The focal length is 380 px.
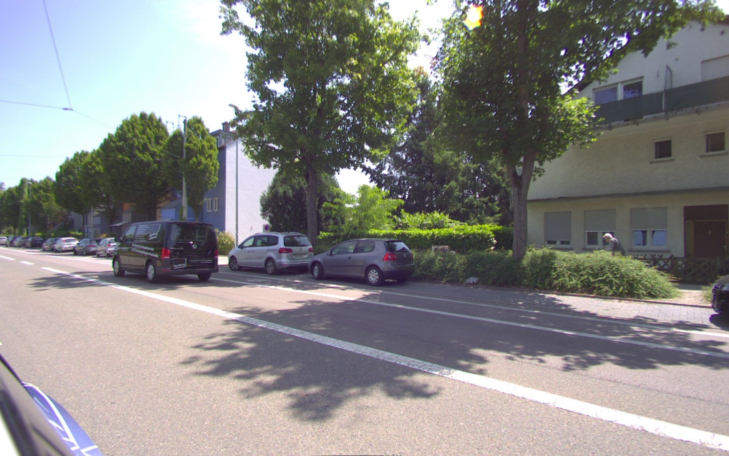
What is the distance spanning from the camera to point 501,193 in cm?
4050

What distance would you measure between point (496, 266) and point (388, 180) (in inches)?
940

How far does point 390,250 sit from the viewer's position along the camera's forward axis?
1174 cm

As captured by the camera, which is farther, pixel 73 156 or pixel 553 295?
pixel 73 156

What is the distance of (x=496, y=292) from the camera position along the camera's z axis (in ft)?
33.9

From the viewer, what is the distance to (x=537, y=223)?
41.1m

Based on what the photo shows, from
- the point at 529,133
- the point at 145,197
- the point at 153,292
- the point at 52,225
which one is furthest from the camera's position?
the point at 52,225

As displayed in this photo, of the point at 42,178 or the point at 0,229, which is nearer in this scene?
the point at 42,178

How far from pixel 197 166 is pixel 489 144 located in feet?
81.7

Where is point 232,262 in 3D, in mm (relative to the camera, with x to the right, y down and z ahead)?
(-3829, 1052, 11529)

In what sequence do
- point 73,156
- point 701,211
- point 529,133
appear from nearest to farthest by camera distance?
1. point 529,133
2. point 701,211
3. point 73,156

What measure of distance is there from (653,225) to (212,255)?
669 inches

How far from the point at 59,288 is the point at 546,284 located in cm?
1344

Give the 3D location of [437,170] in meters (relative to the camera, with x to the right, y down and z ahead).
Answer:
(6.90, -4.82, 33.12)

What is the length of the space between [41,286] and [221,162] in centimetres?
2421

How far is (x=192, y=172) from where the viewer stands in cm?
3173

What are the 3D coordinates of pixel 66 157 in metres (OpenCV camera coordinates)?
(-39.95, -9.16, 51.79)

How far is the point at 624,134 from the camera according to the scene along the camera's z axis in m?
16.3

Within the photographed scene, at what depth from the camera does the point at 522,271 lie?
1112 cm

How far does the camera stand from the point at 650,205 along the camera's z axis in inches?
613

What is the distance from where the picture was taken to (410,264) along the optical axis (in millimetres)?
12216

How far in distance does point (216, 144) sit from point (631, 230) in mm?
32142

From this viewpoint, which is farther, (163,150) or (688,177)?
(163,150)
